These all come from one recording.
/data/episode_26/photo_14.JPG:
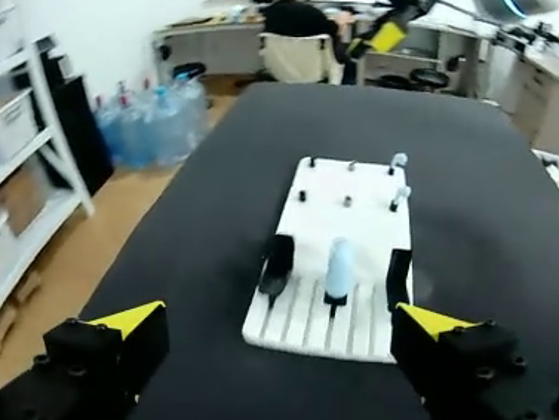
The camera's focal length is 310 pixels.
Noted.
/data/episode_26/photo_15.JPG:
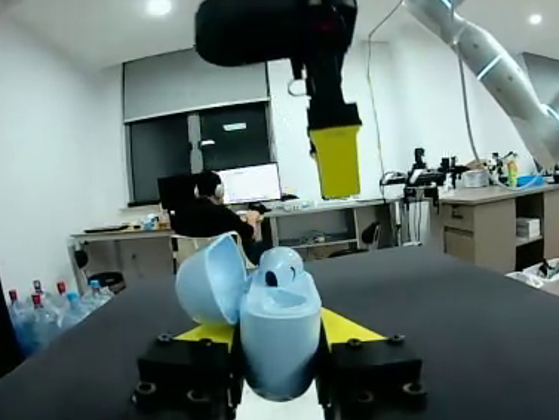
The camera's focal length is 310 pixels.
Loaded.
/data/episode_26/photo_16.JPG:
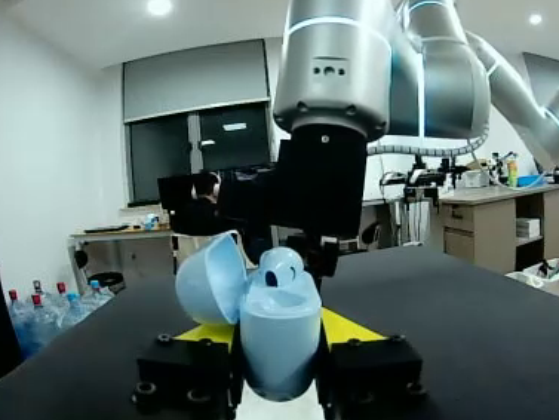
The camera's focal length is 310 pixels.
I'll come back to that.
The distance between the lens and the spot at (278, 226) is 22.3 cm.
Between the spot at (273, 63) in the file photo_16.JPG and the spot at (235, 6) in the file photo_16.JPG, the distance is 76.6 cm.
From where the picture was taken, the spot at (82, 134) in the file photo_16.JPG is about 249.7 cm away.
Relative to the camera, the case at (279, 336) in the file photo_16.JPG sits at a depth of 8.7 cm.
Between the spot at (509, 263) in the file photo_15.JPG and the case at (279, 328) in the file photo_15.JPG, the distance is 205.0 cm.
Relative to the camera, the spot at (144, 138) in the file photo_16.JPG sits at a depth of 298.9 cm.
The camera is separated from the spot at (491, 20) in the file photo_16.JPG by 221.2 cm.
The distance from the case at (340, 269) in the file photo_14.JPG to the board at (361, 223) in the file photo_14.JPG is 12.3 cm.
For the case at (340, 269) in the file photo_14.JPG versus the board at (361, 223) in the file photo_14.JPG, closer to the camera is the case.
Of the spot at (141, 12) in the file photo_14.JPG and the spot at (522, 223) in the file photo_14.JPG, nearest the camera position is the spot at (522, 223) in the file photo_14.JPG.
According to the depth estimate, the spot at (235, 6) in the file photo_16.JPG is 217.3 cm from the camera.
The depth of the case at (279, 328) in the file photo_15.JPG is 8.7 cm.
